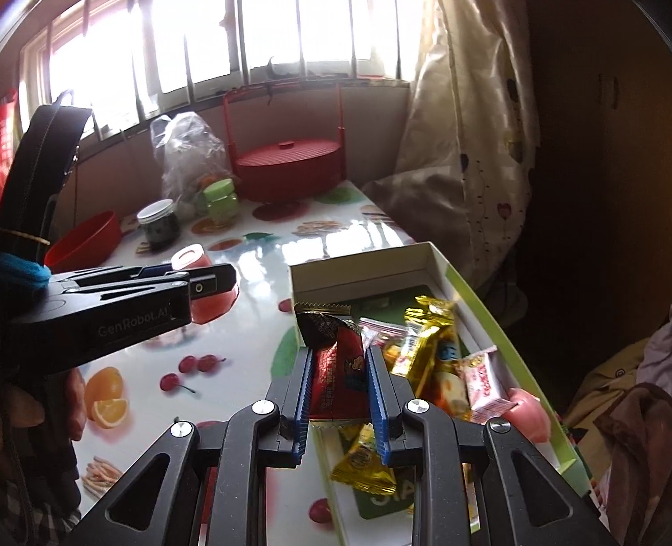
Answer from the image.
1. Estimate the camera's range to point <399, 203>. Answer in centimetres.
64.3 centimetres
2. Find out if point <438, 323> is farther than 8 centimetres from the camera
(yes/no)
yes
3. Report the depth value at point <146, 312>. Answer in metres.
0.086 metres
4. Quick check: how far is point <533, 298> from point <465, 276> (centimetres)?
42.8 centimetres
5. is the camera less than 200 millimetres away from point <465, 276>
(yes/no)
no
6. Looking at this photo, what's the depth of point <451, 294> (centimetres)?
24.1 centimetres
